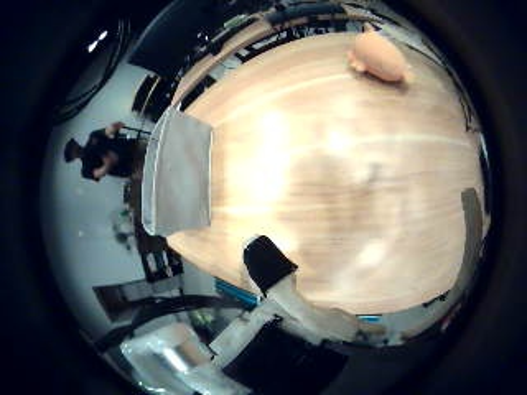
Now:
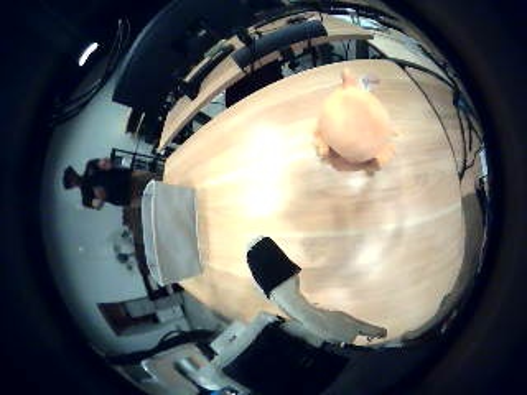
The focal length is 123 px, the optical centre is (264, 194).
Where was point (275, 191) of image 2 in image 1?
[315, 103]
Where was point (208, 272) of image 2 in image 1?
[215, 224]
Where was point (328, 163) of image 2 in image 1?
[362, 83]
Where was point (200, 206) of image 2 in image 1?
[216, 142]
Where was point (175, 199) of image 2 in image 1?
[189, 131]
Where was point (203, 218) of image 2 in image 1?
[219, 154]
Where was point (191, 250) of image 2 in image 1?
[200, 192]
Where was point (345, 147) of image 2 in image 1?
[374, 63]
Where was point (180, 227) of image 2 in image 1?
[190, 162]
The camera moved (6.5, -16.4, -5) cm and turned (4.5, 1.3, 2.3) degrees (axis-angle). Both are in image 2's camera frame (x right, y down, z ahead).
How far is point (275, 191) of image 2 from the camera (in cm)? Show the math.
Match in image 1: (315, 103)
Lens distortion: too large to triangulate
Depth by eye: about 26.9 cm
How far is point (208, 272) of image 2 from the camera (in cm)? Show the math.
Match in image 1: (215, 224)
Lens distortion: too large to triangulate
Depth by eye: about 36.6 cm
